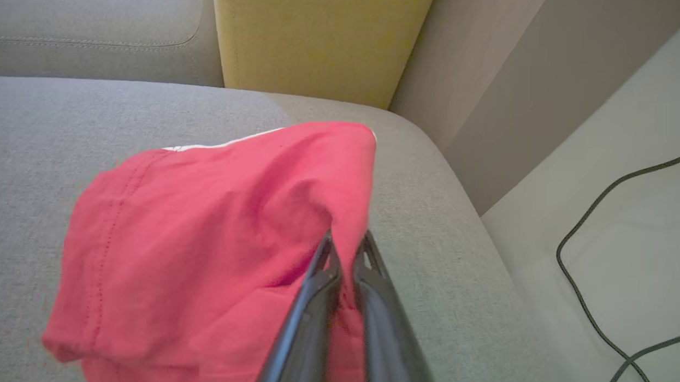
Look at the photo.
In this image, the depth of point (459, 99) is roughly 391 mm.
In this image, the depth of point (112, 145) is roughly 226 mm.
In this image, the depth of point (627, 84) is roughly 379 mm.
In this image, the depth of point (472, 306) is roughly 212 mm.
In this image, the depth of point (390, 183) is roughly 291 mm.
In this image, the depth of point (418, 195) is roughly 291 mm.
